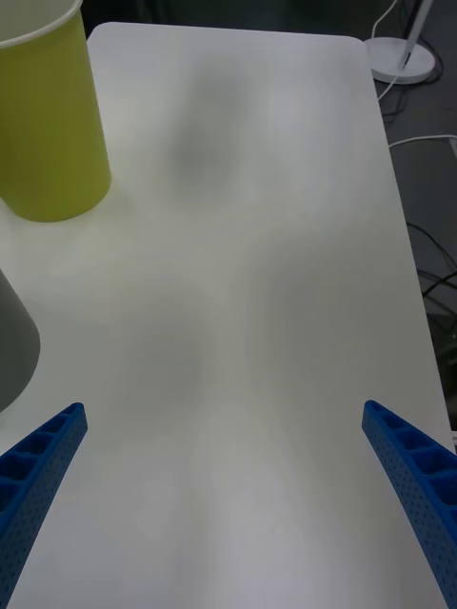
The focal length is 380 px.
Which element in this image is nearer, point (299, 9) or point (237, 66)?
point (237, 66)

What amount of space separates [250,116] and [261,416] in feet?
1.752

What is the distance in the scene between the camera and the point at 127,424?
1.252ft

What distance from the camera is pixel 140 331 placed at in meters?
0.438

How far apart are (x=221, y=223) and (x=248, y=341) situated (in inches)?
7.42

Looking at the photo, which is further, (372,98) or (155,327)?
(372,98)

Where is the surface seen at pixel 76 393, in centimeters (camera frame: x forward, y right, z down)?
(39.8, -16.1, 9.3)

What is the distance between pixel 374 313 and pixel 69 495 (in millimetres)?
383

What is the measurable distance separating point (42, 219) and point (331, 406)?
45.4 cm

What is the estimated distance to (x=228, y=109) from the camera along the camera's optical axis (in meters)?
0.677

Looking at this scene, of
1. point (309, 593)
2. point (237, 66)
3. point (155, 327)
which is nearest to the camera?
point (309, 593)

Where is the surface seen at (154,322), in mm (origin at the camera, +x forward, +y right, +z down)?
(444, -86, 19)

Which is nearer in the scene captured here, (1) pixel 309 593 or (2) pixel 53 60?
(1) pixel 309 593

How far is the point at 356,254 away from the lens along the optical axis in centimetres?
50.3

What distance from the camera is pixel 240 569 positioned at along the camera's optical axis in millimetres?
318

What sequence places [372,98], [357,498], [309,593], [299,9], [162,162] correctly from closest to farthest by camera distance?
1. [309,593]
2. [357,498]
3. [162,162]
4. [372,98]
5. [299,9]

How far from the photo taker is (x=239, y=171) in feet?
1.931

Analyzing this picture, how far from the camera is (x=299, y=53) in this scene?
793mm

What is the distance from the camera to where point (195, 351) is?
425mm

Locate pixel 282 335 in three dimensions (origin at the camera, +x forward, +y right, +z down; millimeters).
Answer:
(437, 64, 34)

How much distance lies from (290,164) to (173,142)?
0.654 ft

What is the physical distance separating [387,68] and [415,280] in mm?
2122

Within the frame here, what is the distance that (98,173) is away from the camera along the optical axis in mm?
518
